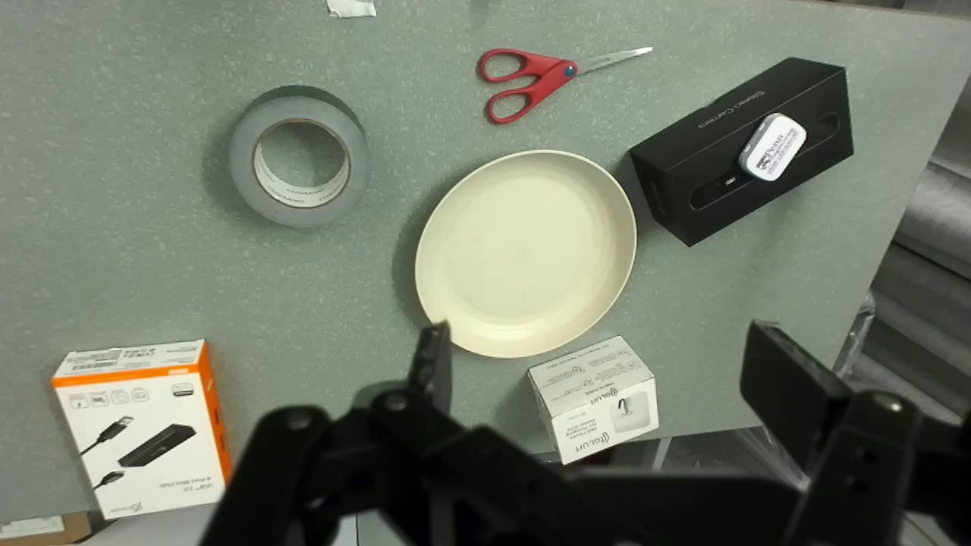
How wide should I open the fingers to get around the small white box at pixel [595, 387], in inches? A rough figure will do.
6 in
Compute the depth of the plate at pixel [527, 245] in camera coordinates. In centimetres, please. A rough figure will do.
62 cm
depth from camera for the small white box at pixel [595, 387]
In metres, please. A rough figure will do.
0.66 m
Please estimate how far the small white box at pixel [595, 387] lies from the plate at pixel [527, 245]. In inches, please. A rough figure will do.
8 in
